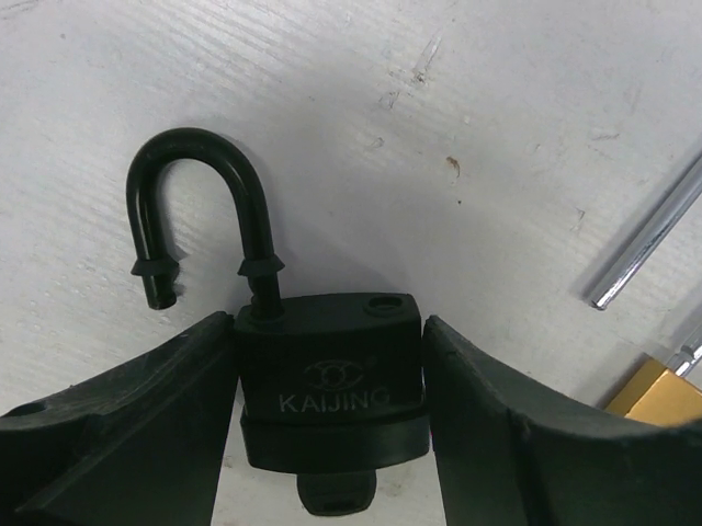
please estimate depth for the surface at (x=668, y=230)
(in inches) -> 6.0 inches
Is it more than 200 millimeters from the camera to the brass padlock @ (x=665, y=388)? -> no
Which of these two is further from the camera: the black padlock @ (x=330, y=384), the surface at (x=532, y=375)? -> the surface at (x=532, y=375)
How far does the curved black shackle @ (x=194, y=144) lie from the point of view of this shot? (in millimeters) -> 127 millimeters
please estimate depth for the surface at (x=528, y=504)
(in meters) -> 0.063 meters
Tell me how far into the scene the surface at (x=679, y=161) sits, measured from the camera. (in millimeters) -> 148 millimeters
